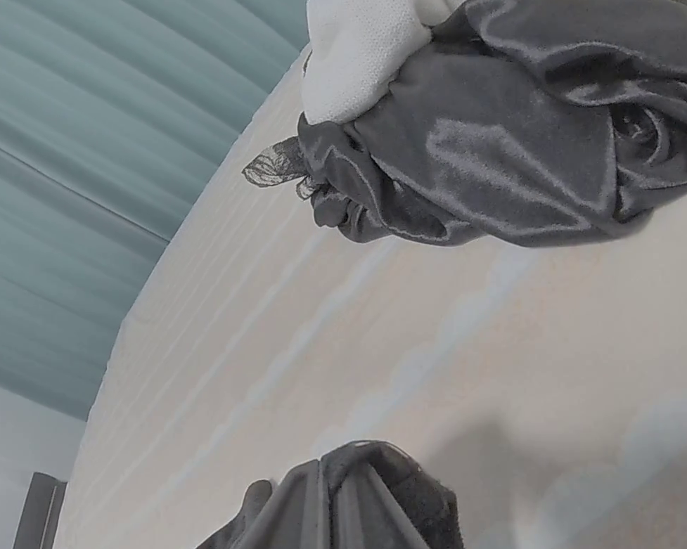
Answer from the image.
Please estimate how far point (477, 43) lies from point (427, 150). I need it in cm. No need to be exact. Answer in JSON.
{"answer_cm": 6}

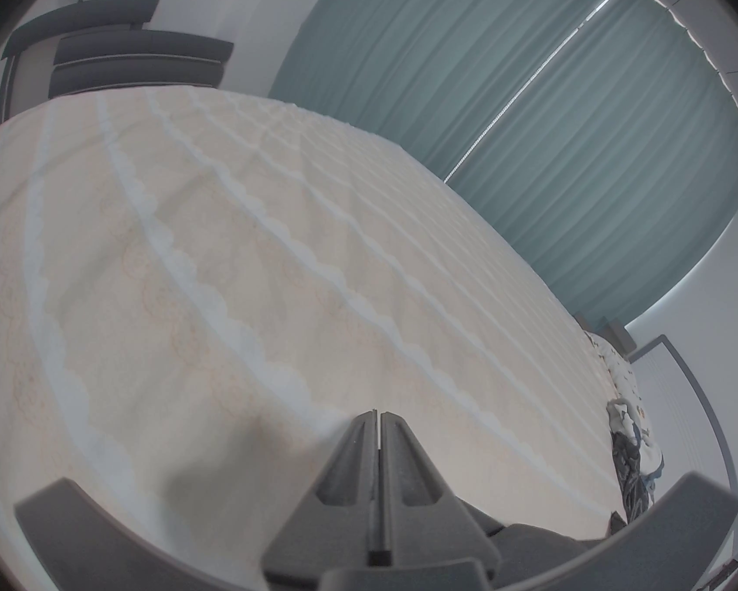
Please estimate how far point (460, 114) lies from point (195, 186). I need it in cm. No need to be exact. Answer in JSON.
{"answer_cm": 152}

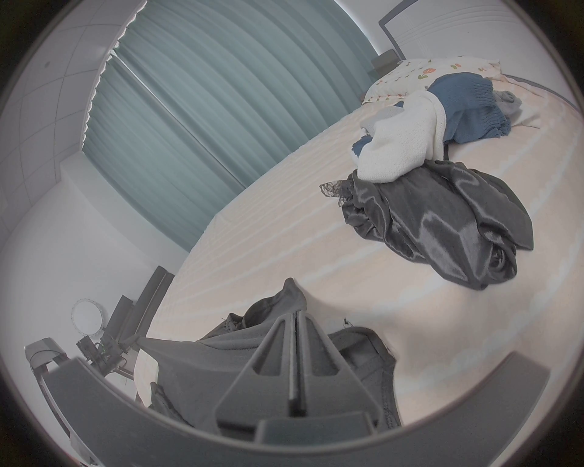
Please estimate how far point (413, 229) lies from point (258, 165). I need it in cm. No need to be exact. Answer in JSON.
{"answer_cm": 150}

